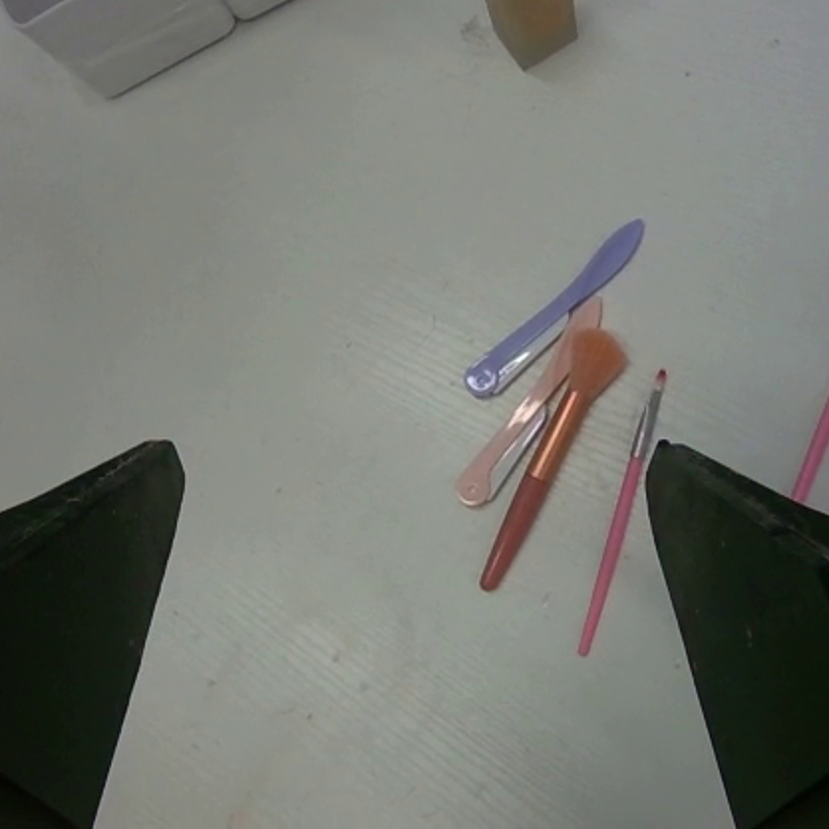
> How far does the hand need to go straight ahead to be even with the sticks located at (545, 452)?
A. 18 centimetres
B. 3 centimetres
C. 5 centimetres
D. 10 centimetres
D
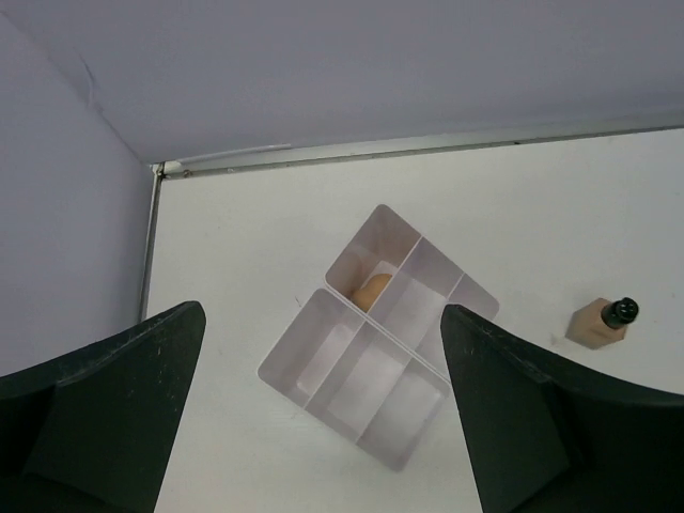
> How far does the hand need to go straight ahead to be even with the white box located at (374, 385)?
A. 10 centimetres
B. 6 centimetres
A
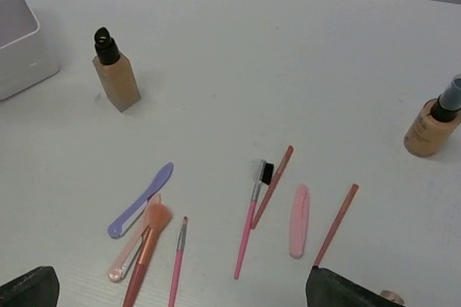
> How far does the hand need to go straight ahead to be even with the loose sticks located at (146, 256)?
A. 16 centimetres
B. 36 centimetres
A
